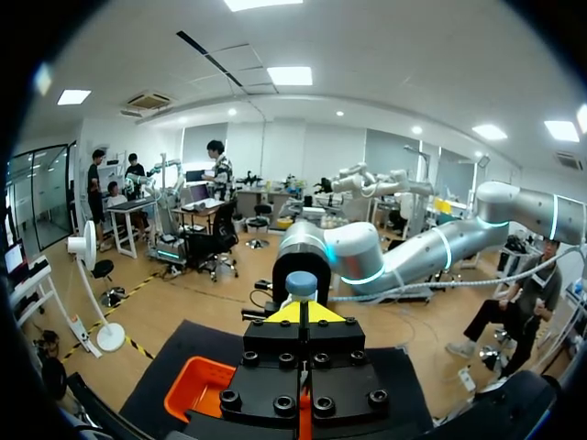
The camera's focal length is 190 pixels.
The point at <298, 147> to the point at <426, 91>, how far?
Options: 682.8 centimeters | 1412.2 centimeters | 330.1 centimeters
330.1 centimeters
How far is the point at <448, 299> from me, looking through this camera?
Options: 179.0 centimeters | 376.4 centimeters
179.0 centimeters
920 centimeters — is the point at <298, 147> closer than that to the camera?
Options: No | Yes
Yes
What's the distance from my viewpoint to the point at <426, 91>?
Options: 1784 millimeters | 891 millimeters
1784 millimeters
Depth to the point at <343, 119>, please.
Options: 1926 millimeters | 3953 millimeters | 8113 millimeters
3953 millimeters
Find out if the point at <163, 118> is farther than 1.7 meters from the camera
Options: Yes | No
Yes
